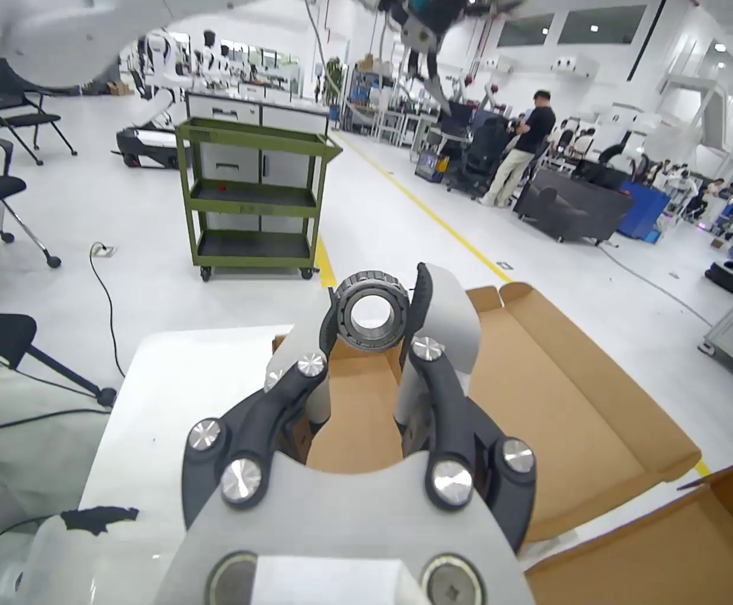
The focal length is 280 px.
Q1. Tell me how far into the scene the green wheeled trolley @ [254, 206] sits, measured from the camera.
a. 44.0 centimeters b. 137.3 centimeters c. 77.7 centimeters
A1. b

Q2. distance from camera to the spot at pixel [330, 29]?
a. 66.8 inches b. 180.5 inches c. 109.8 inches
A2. b

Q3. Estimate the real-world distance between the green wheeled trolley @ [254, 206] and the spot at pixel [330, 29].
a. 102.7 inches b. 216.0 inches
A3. b

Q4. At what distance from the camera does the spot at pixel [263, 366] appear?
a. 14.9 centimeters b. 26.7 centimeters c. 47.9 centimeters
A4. c

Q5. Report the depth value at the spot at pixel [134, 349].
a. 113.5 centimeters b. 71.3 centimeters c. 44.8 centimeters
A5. a

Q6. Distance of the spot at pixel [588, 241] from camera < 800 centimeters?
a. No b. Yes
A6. b

